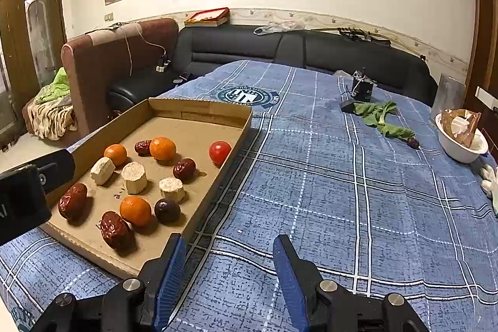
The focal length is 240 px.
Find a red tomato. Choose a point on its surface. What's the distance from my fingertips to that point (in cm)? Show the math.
Where the fingertips would meet: at (229, 243), depth ≈ 12.9 cm
Red tomato: at (219, 149), depth ≈ 29.5 cm
Forward = object depth - fingertip depth = 29.5 - 12.9 = 16.6 cm
Right of the fingertips ≈ -1.1 cm
Down from the fingertips ≈ -7.2 cm
Total distance = √(forward² + right² + down²) = √(16.6² + (-1.1)² + (-7.2)²) = 18.1 cm
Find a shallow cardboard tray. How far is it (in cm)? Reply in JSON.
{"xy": [193, 123], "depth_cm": 40.1}
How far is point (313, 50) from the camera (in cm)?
119.1
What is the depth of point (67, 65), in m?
1.14
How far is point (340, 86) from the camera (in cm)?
58.9
